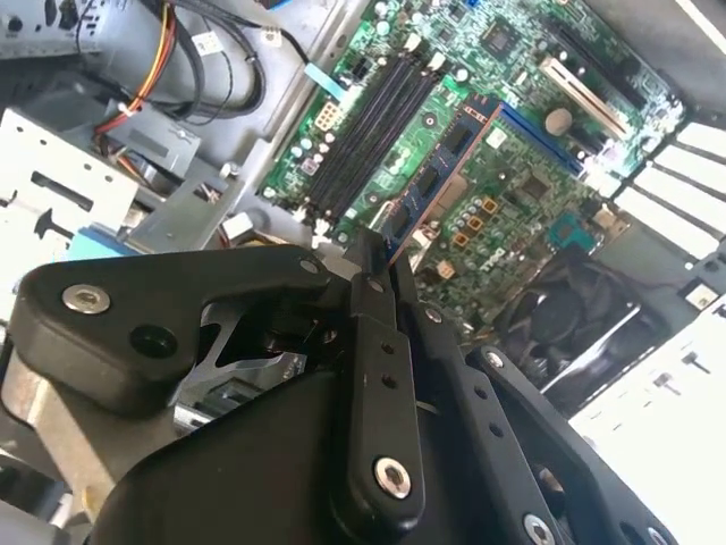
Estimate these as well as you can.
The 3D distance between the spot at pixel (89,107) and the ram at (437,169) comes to 27 cm.
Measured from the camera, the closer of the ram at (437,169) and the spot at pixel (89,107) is the ram at (437,169).
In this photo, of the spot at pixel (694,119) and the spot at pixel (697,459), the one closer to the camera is the spot at pixel (694,119).
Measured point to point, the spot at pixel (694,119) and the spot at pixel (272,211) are 34 cm apart.
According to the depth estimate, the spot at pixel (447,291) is 41 cm from the camera.
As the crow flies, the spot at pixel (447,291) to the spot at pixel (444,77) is 18 cm.
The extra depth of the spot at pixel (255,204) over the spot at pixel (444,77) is 6 cm.
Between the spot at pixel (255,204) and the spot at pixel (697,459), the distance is 61 cm.
